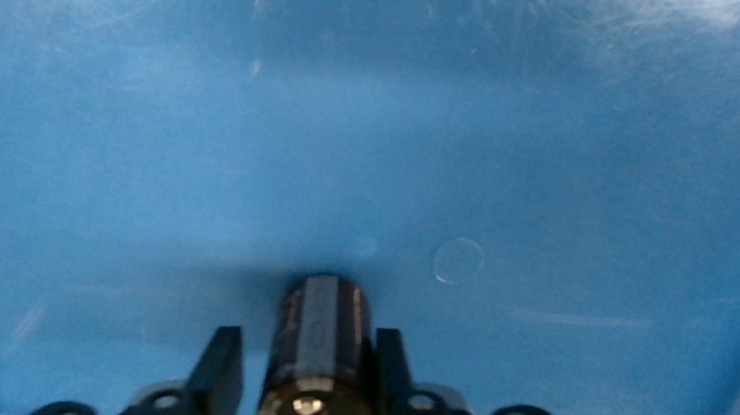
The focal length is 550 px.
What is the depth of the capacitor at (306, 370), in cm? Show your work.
Physical span ≈ 2.7 cm
Endpoints: (267, 370), (374, 370)
Span in pixels = 374 − 267 = 107 px
Depth = focal length × physical span ÷ span in pixels = 550 × 2.7 ÷ 107 = 13.9 cm
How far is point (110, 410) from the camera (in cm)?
18.7
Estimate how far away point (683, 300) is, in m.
0.179
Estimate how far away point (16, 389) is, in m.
0.182
